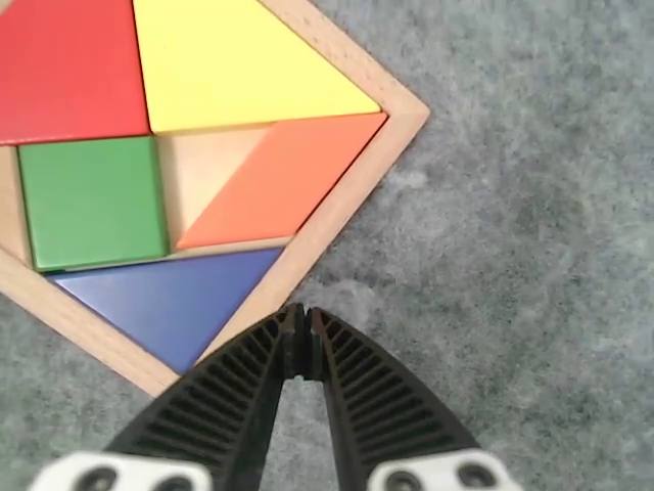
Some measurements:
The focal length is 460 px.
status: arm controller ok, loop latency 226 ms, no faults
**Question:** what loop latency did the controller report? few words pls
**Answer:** 226 ms

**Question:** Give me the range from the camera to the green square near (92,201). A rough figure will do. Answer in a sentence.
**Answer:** The green square near (92,201) lies at roughly 5 inches from the camera.

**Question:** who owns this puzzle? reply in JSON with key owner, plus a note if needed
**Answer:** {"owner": null, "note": "can't tell from the photo"}

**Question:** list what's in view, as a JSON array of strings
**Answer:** ["red puzzle piece", "yellow puzzle piece", "green puzzle piece", "orange puzzle piece", "blue puzzle piece", "wooden tray", "black gripper fingers", "mottled grey surface"]

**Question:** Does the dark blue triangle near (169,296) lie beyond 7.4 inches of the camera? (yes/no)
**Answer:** no

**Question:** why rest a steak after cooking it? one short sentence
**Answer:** Resting helps the meat hold on to its juices when you cut it.

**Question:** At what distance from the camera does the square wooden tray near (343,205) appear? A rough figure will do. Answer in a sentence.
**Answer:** The camera sees the square wooden tray near (343,205) at a depth of 6 inches.

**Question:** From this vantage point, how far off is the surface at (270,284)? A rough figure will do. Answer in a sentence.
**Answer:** The camera is separated from the surface at (270,284) by 6 inches.

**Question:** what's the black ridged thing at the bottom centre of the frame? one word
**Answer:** Gripper

